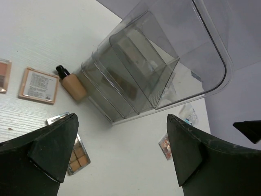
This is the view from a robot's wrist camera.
**Estimate the distance between the camera and the brown palette located at [77, 155]. [millimeters] A rough figure will do. Return JSON.**
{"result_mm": 359}

**What is the direct line distance between the brown palette located at [77, 155] and the surface at [134, 84]? [millimeters] A rough figure will do. Return JSON.**
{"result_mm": 205}

**Camera distance of the surface at [25, 95]? [millimeters] A rough figure will do. Return JSON.**
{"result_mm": 332}

